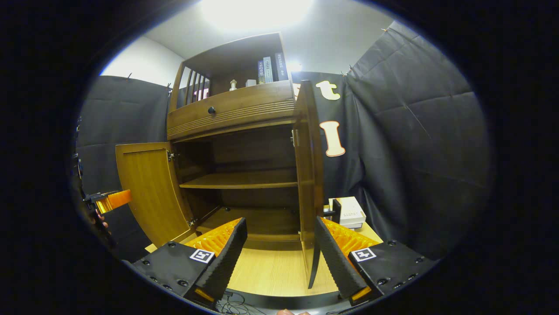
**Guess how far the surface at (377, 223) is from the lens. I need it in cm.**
80.9cm

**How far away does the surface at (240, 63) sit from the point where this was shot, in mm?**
621mm

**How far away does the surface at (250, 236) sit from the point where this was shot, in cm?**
53.9cm

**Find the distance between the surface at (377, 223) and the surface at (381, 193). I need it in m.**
0.297m

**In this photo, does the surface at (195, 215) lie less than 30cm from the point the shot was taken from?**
no

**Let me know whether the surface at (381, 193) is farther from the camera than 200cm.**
no

